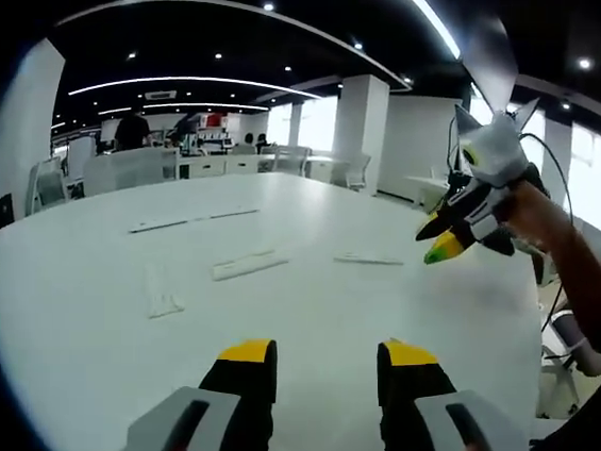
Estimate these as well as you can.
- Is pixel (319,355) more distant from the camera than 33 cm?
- no
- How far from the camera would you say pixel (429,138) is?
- about 410.6 cm
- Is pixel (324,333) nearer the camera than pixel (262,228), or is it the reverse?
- pixel (324,333)
